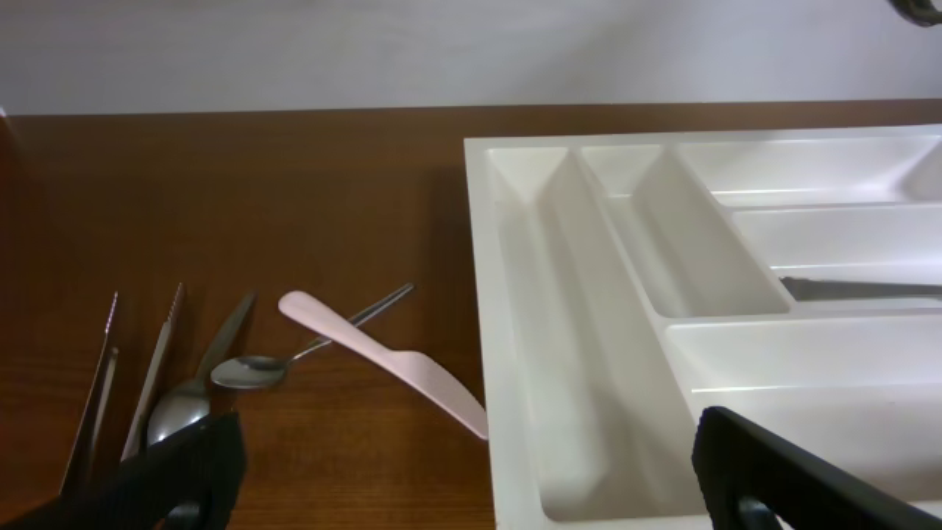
If you ran np.flipud on the photo, which side would the metal spoon at (250,373) appear on, left or right?
left
Should a person facing the camera turn right to look at the tray at (645,228)?
no
